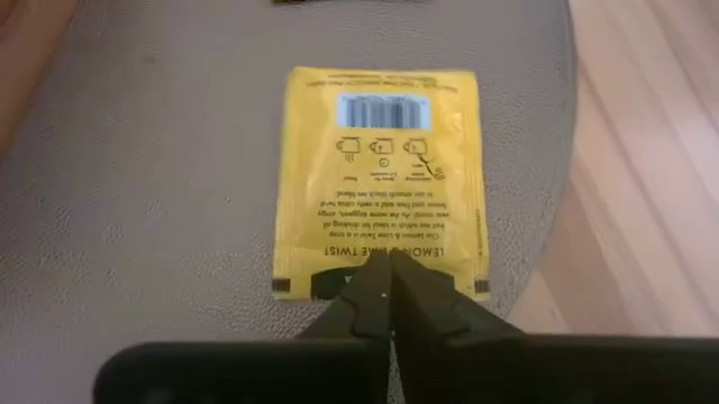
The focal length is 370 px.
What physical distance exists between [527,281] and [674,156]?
7.3 cm

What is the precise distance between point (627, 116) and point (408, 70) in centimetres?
8.1

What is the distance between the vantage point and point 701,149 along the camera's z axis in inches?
5.02

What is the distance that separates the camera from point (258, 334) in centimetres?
10.4

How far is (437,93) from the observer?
12.1 cm

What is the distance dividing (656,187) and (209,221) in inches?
5.84

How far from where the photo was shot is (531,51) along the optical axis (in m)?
0.134

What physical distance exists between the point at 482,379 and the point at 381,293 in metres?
0.030

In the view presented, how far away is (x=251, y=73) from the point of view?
0.127m

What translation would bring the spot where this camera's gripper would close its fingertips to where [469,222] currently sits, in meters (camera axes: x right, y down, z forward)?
(0.024, -0.013, 0.003)

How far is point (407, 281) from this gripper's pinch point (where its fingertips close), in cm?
2.5

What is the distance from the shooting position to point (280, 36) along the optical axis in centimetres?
13.1

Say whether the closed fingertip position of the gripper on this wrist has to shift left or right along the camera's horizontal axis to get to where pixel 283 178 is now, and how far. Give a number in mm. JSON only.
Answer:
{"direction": "left", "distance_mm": 33}

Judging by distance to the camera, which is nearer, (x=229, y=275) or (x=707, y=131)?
(x=229, y=275)

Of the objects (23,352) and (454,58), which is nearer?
(23,352)

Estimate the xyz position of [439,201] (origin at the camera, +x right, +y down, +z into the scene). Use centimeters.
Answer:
(2.6, -0.1, 11.2)

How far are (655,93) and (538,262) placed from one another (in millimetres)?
82

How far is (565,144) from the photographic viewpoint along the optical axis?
125mm

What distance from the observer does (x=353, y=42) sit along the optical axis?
132 mm

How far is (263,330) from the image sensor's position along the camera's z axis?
10.4cm

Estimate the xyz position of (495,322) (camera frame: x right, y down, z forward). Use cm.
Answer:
(2.5, 2.1, 6.4)

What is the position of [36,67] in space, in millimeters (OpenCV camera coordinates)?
(-106, -45, 120)

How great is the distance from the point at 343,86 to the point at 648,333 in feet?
0.400

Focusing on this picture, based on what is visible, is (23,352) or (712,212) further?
(712,212)

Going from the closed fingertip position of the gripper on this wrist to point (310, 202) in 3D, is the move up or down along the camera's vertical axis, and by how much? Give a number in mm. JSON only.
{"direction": "up", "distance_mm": 19}
